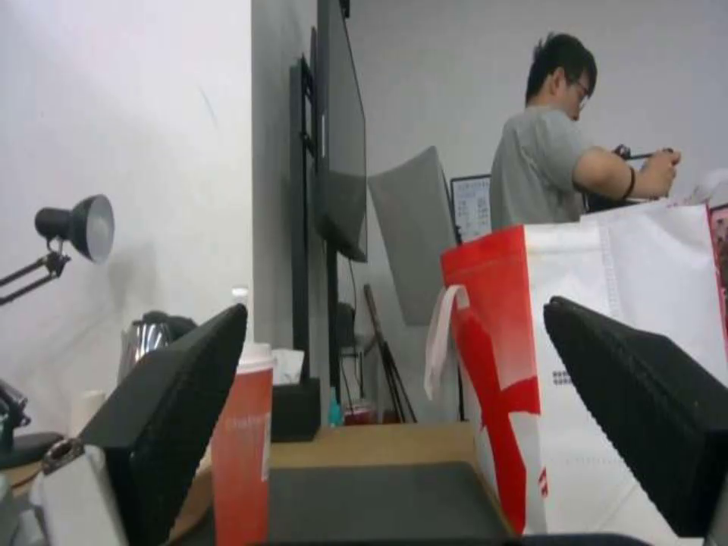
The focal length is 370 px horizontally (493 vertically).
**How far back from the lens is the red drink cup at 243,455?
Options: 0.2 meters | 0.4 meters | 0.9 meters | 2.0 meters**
0.4 meters

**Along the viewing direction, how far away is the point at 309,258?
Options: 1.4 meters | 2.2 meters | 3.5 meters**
1.4 meters

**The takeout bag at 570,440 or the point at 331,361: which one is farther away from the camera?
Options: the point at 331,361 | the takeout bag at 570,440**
the point at 331,361

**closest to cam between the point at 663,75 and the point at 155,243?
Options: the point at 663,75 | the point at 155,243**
the point at 155,243

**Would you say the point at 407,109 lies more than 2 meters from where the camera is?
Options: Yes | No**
Yes

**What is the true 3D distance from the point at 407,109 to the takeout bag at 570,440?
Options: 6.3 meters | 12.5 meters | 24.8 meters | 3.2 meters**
3.2 meters

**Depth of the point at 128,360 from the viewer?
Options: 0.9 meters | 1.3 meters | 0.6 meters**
0.9 meters

